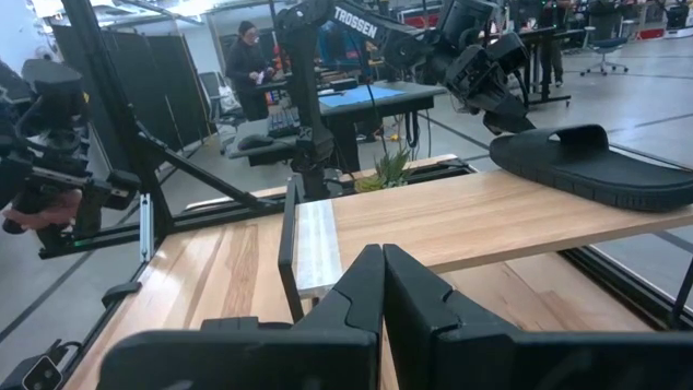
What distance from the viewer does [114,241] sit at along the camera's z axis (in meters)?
0.82

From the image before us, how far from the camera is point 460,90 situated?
486 millimetres

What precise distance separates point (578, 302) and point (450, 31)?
420mm

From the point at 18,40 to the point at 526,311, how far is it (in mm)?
4679

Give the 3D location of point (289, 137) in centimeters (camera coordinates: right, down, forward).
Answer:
(-20.3, -20.5, 125.7)

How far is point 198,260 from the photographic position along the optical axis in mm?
695

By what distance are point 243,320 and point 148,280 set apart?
0.32 metres

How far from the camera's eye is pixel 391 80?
1690 mm

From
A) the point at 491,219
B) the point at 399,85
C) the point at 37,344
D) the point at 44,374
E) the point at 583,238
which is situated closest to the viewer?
the point at 583,238

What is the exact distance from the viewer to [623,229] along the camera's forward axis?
329 mm

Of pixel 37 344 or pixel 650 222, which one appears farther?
pixel 37 344

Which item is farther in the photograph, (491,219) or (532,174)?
(532,174)

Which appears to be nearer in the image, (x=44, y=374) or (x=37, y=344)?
(x=44, y=374)

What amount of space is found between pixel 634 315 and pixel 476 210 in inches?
9.08

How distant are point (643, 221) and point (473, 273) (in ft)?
0.78

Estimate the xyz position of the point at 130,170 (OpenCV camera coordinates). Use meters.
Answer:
(-0.458, -0.051, 0.747)

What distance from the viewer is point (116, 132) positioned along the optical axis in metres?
0.72

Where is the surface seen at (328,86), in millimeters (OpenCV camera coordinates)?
(-84, -500, 1641)

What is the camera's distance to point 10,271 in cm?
265.5

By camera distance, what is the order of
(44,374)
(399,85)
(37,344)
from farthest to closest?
(37,344) > (399,85) > (44,374)

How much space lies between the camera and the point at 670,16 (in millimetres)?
5028

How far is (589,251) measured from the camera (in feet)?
1.69

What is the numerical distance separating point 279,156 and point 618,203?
994 mm
